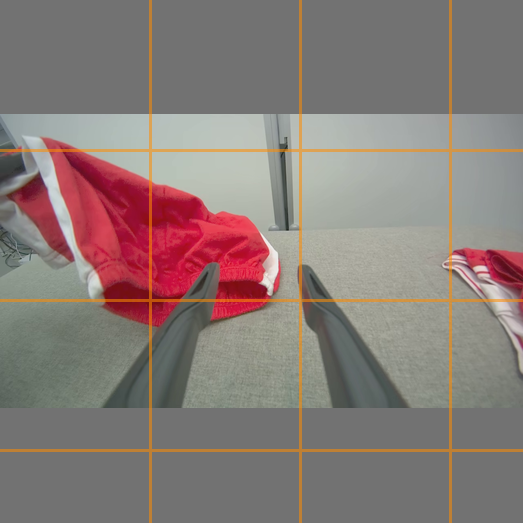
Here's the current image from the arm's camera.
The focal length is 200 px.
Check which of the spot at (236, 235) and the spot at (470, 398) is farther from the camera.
the spot at (236, 235)
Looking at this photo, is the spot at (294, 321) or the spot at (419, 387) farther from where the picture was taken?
the spot at (294, 321)
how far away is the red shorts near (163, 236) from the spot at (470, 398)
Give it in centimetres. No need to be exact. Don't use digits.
twenty-nine centimetres
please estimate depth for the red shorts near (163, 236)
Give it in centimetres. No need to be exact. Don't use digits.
twenty-two centimetres
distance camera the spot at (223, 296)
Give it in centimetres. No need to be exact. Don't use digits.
twenty-two centimetres
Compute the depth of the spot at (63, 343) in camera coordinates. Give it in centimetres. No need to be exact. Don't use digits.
twenty-one centimetres
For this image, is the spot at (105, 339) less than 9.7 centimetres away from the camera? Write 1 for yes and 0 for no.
0
